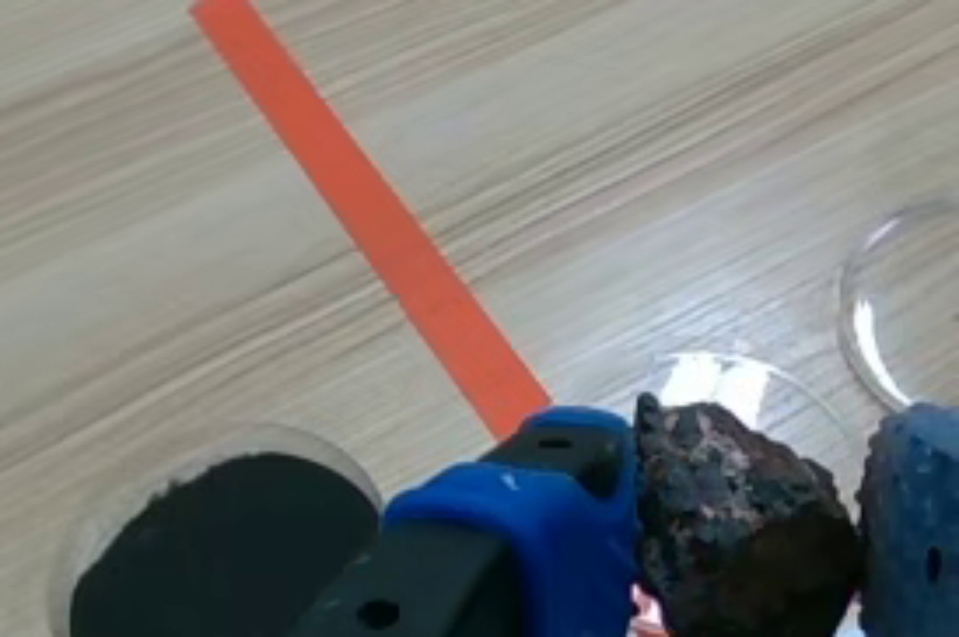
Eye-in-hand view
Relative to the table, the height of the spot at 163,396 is 0mm.
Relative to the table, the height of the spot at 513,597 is 218mm.
